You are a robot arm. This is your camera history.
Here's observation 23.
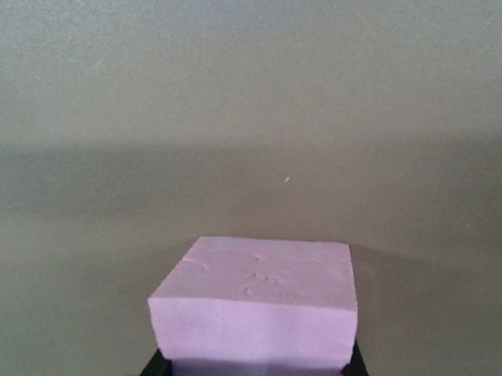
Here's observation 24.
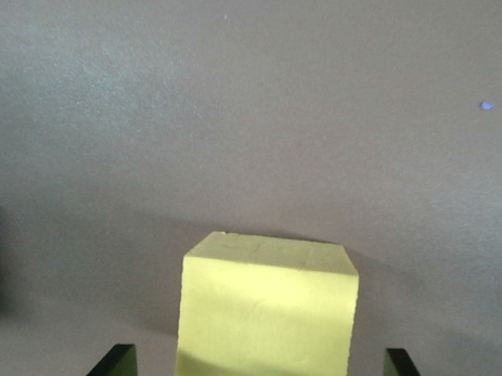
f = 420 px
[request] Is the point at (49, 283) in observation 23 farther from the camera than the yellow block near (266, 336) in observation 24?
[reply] yes
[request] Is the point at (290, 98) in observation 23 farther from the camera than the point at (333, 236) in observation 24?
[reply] no
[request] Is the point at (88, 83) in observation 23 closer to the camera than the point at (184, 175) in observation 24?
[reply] yes
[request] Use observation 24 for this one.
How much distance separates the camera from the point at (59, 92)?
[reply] around 0.216 m
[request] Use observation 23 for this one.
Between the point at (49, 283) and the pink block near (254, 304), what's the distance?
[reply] around 0.121 m
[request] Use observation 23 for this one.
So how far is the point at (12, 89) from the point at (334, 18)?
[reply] around 0.126 m
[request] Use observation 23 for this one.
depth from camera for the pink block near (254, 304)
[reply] around 0.121 m
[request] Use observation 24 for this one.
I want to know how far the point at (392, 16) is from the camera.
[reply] around 0.195 m
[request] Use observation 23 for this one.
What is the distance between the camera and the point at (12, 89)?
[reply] around 0.174 m
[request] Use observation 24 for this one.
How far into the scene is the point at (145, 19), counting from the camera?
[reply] around 0.210 m
